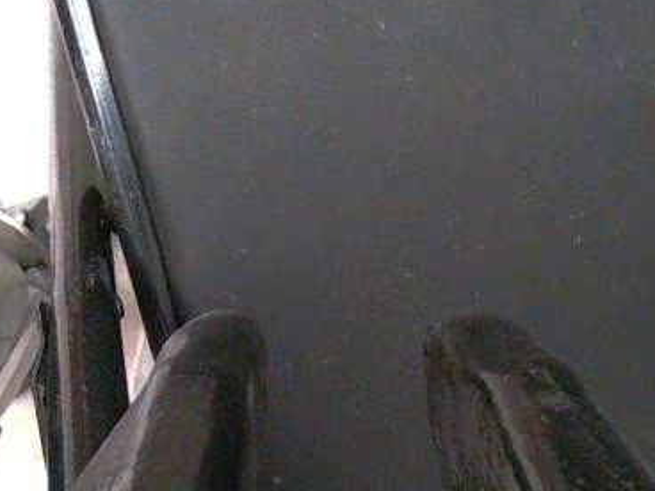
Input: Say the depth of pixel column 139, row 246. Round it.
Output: 0.25 m
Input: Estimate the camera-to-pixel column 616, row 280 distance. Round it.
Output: 0.28 m
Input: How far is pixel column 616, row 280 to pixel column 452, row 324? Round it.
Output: 0.21 m
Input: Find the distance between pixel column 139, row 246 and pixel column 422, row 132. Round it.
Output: 0.11 m
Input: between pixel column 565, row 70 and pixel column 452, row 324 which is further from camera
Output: Pixel column 565, row 70
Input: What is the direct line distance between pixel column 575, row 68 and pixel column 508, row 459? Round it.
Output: 0.23 m
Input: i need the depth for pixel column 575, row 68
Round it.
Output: 0.27 m
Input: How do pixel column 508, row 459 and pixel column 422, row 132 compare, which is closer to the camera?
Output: Pixel column 508, row 459
